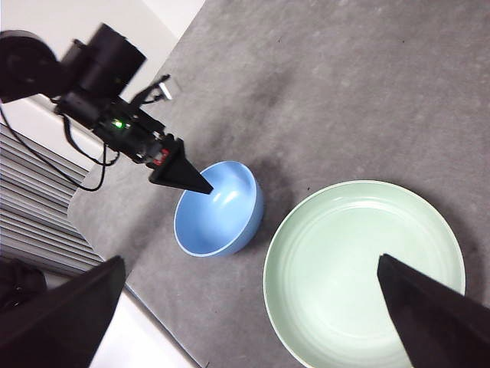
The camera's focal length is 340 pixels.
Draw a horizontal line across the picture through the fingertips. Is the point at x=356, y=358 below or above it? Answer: The point at x=356, y=358 appears below the fingertips in the picture.
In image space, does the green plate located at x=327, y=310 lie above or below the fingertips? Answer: In the image, the green plate located at x=327, y=310 is below the fingertips.
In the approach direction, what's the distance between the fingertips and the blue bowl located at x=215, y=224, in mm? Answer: The blue bowl located at x=215, y=224: 338 millimeters.
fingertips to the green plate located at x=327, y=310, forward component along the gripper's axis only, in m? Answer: Something like 0.184 meters.
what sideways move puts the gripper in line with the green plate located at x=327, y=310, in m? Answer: About 0.079 meters right, I think.
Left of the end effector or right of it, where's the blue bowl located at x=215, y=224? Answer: Should be left.
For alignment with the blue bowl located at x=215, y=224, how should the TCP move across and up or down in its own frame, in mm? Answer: The gripper should go 52 millimeters left and 163 millimeters down.
